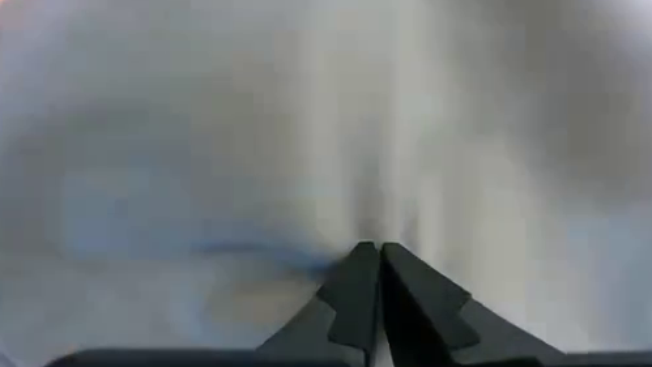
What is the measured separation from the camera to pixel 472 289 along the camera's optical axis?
0.112 metres

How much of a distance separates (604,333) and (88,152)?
14.5 cm

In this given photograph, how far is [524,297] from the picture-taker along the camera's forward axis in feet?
0.373

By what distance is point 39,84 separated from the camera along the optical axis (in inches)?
4.13

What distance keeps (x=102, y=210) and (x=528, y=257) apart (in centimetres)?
11.3

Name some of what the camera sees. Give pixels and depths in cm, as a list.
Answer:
- khaki cloth [370, 227]: 11.2 cm

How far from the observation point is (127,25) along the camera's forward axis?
0.359 ft

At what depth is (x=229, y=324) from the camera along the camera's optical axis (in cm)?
10.6

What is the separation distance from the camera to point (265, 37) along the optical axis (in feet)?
0.373

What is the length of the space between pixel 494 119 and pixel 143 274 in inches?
4.18

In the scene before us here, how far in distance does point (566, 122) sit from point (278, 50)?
8.7cm

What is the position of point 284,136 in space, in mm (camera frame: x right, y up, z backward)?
(-11, 12, -112)

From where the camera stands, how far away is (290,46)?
0.375ft

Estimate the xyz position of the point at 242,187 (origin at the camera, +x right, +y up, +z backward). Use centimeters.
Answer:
(-2.1, -0.1, -10.9)

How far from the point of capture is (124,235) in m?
0.108
